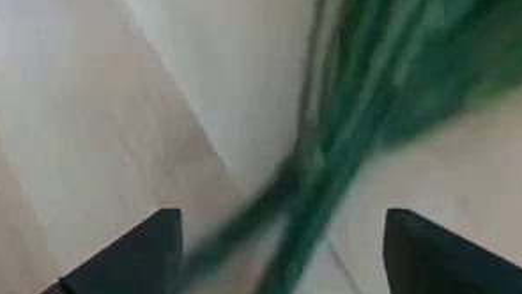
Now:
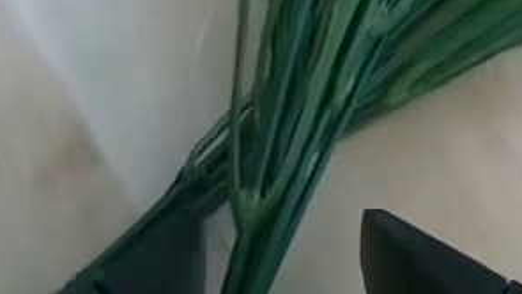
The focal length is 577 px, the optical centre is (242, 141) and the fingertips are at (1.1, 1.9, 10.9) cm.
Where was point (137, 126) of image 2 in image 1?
[241, 124]
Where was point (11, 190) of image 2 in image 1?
[135, 176]
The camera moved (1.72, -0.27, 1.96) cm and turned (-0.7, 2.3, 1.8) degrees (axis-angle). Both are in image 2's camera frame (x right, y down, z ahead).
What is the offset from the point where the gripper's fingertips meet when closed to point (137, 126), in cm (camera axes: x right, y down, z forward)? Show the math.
Match in image 1: (241, 124)
Lens distortion: small
With the camera's turn undone = (241, 124) rotated by (0.7, -2.3, -1.8) degrees = (217, 117)
Shift in x = 217 - 137 = 80 px
Pixels from centre = 217 - 242 = -25 px
Depth = (focal length · move right - pixels from centre · move ahead) / shift = (577 · 1.72 - (-25) · 1.96) / 80 = (992.44 - (-49)) / 80 = 1041.44 / 80 = 13.0 cm
Right of the camera = (x - centre x) · depth / focal length = (137 - 242) · 13.0 / 577 = -2.4 cm
Down from the camera = (y - centre y) · depth / focal length = (126 - 141) · 13.0 / 577 = -0.3 cm
Offset = (right, down, depth) - fingertips = (-2.4, -0.3, 13.0) - (1.1, 1.9, 10.9) = (-3.5, -2.2, 2.1) cm
Between the fingers? no
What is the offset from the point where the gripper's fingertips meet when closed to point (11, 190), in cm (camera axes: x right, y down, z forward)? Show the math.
Match in image 1: (135, 176)
Lens distortion: small
With the camera's turn undone = (135, 176) rotated by (0.7, -2.3, -1.8) degrees = (112, 173)
Shift in x = 112 - 11 = 101 px
Pixels from centre = 112 - 242 = -130 px
Depth = (focal length · move right - pixels from centre · move ahead) / shift = (577 · 1.72 - (-130) · 1.96) / 101 = (992.44 - (-254.8)) / 101 = 1247.24 / 101 = 12.3 cm
Right of the camera = (x - centre x) · depth / focal length = (11 - 242) · 12.3 / 577 = -4.9 cm
Down from the camera = (y - centre y) · depth / focal length = (190 - 141) · 12.3 / 577 = 1.0 cm
Offset = (right, down, depth) - fingertips = (-4.9, 1.0, 12.3) - (1.1, 1.9, 10.9) = (-6.0, -0.9, 1.4) cm
Between the fingers? no
